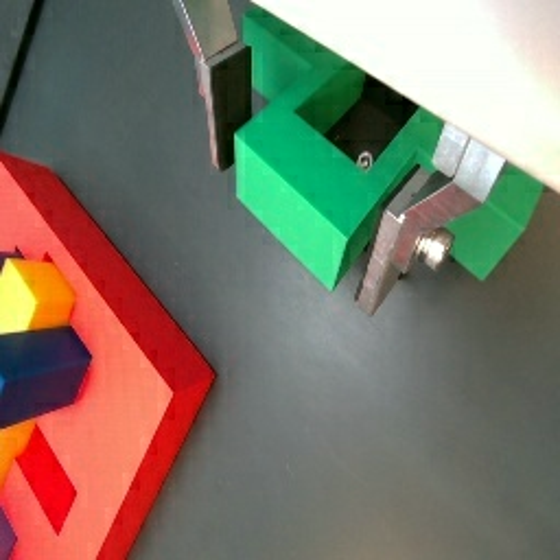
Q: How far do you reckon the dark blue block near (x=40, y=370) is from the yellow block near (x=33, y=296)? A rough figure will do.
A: 4cm
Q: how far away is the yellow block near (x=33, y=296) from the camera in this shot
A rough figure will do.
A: 22cm
